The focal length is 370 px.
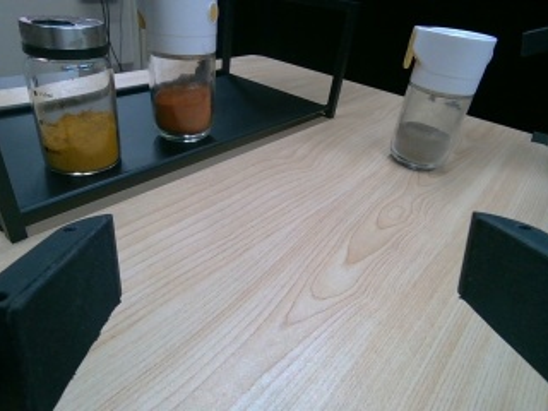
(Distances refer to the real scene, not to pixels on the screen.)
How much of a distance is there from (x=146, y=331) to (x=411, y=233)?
206 millimetres

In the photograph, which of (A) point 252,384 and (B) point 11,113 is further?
(B) point 11,113

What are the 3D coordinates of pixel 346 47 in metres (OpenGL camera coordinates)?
(0.089, 0.195, -0.462)

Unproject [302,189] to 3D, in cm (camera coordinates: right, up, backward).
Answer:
(2.4, 1.4, -32.7)

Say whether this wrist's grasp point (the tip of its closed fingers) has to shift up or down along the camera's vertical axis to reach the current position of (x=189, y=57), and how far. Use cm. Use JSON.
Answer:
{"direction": "up", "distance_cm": 13.9}

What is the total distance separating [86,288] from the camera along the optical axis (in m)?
0.08

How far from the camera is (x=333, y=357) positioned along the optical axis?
181 mm

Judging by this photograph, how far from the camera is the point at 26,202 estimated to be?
9.91 inches

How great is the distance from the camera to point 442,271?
25.5cm

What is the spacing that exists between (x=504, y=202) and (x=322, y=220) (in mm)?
196

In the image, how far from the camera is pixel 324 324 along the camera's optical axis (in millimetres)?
198

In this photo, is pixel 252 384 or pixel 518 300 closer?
pixel 518 300

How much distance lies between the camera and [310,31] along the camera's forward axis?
1.03 metres

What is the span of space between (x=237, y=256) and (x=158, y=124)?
197 millimetres

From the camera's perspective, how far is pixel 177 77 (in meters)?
0.34

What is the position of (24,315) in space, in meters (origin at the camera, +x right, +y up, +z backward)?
(-0.040, -0.018, -0.057)

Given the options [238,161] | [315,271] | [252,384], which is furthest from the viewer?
[238,161]

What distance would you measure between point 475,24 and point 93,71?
2.542ft

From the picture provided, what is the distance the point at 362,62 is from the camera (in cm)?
93.9

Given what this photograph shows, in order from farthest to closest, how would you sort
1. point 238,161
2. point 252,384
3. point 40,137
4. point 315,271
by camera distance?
point 238,161
point 40,137
point 315,271
point 252,384

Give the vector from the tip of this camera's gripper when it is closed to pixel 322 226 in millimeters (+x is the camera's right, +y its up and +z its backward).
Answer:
(33, -9, -166)

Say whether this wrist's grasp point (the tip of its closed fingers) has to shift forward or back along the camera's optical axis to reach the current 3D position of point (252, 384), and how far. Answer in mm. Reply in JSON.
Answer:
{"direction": "forward", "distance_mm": 49}

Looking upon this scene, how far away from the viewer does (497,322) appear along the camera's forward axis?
0.09m

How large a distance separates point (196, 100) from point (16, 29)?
4.621 feet

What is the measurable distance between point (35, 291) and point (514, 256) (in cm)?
9.5

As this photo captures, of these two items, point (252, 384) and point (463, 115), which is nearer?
point (252, 384)

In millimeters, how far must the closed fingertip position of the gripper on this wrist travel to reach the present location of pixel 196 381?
90
